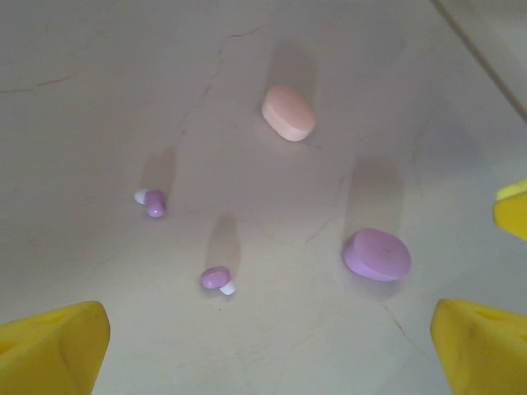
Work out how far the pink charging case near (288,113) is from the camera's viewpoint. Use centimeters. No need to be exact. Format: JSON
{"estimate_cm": 32}
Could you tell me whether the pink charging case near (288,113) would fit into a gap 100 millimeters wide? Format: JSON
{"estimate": true}
